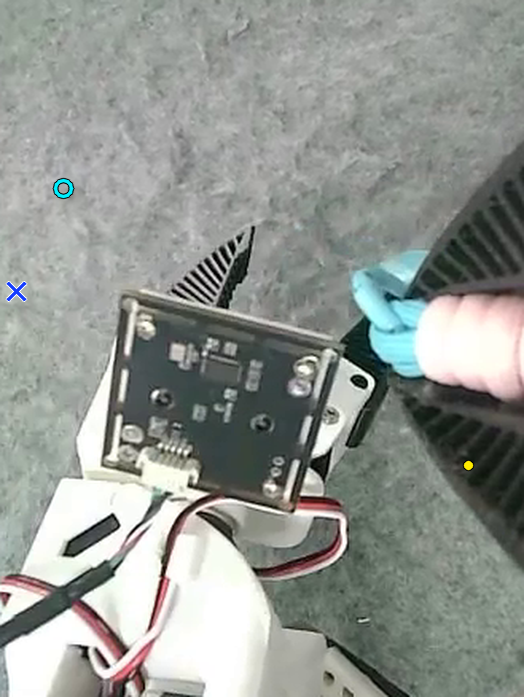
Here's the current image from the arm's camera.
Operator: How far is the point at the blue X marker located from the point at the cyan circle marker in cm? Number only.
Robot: 6.1
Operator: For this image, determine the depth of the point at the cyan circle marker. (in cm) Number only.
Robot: 38.8
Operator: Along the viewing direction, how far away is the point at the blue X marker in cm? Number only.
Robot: 38.3
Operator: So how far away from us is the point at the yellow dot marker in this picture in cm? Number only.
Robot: 10.8
